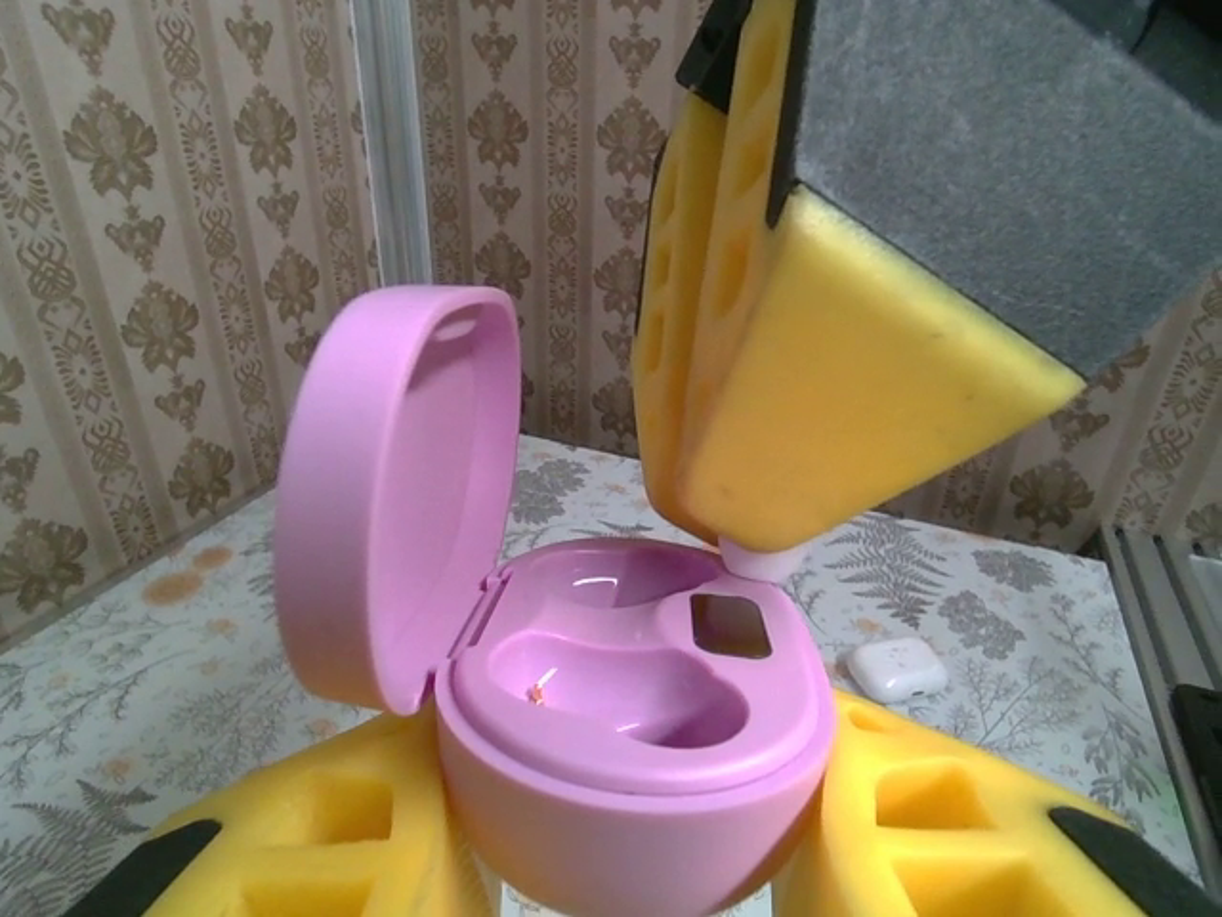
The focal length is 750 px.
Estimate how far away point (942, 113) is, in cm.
6.8
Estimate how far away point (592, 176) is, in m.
0.714
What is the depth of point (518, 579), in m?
0.093
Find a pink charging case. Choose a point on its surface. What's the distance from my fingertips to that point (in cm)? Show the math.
Where the fingertips would meet: at (631, 732), depth ≈ 9.4 cm
Pink charging case: at (631, 692), depth ≈ 7.7 cm
Forward = object depth − fingertip depth = 7.7 − 9.4 = -1.7 cm
Right of the fingertips ≈ 0.0 cm
Down from the fingertips ≈ -1.0 cm
Total distance = √(forward² + right² + down²) = √((-1.7)² + 0.0² + (-1.0)²) = 2.0 cm
